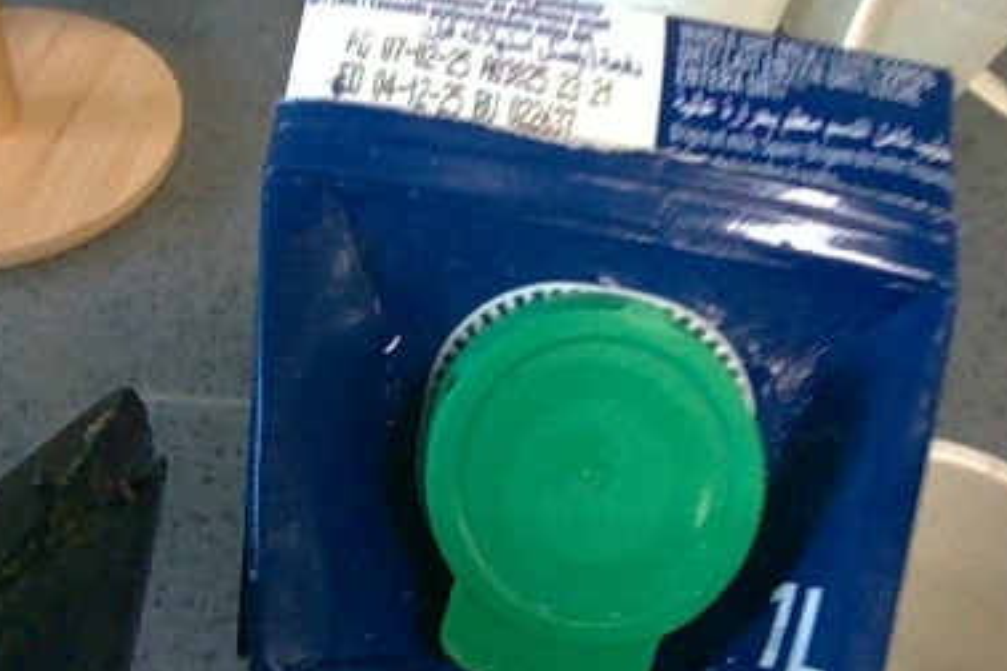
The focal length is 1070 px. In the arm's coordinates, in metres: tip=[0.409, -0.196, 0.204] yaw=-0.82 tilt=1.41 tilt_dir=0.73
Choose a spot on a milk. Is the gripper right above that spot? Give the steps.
Milk: at (600, 459)
Spot straight below the gripper: (585, 404)
Gap right in the picture ≈ -0.002 m
Gap up in the picture ≈ -0.012 m
Picture right, in the arm's axes = (cos(yaw), sin(yaw)) = (cos(-0.82), sin(-0.82)) = (0.682, -0.731)
Picture up, in the arm's axes = (-sin(yaw), cos(yaw)) = (0.731, 0.682)
Move = gap right × picture right + gap up × picture up = -0.002 × (0.682, -0.731) + (-0.012) × (0.731, 0.682) = (-0.010, -0.007) m
Goal = tip + move = (0.409, -0.196) + (-0.010, -0.007) = (0.399, -0.203) m
Length of the move = √((-0.010)² + (-0.007)²) = 0.012 m
Lined up (within 0.02 m)? 0.012 < 0.02, so yes
